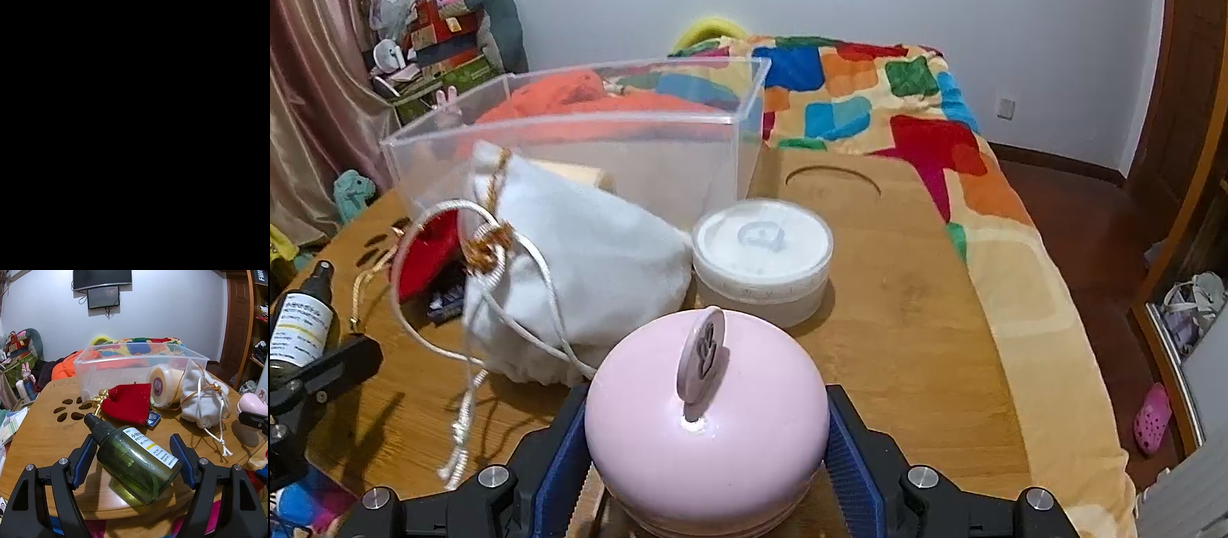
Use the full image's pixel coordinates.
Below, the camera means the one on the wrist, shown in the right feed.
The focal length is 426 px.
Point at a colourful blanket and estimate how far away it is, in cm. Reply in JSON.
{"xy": [905, 109], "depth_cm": 59.8}
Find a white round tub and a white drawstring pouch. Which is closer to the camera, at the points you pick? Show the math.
White round tub: at (763, 259), depth ≈ 17.8 cm
White drawstring pouch: at (581, 265), depth ≈ 14.1 cm
Compare the depths: 14.1 < 17.8
Answer: white drawstring pouch
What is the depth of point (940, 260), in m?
0.216
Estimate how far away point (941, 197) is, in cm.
46.4
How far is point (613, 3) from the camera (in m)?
1.446
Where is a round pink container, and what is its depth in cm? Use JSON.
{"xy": [706, 431], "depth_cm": 8.5}
